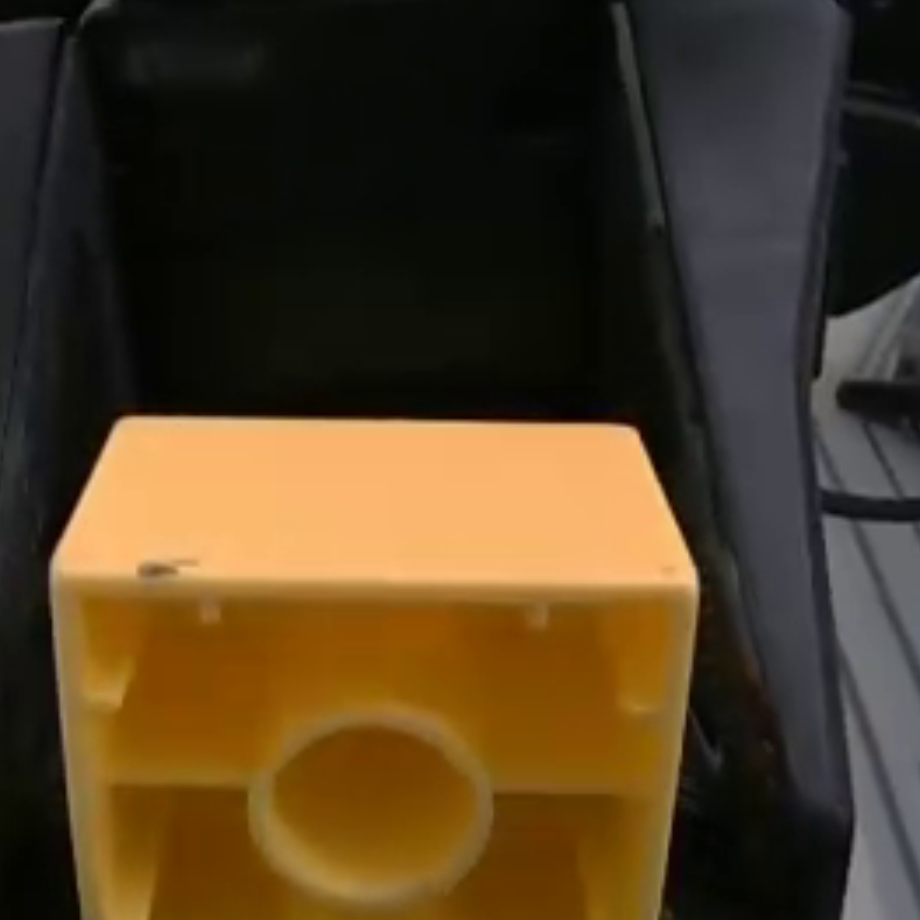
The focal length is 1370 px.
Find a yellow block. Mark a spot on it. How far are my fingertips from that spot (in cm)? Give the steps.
Where the fingertips would meet: pixel (369, 879), depth ≈ 9.5 cm
Yellow block: pixel (376, 659), depth ≈ 6.8 cm
Ahead = object depth − fingertip depth = 6.8 − 9.5 = -2.7 cm
Right of the fingertips ≈ 0.0 cm
Down from the fingertips ≈ -2.1 cm
Straight-line distance = √(ahead² + right² + down²) = √((-2.7)² + 0.0² + (-2.1)²) = 3.4 cm
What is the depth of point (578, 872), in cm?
7.5
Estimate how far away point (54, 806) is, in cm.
8.6
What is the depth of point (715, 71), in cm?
11.2
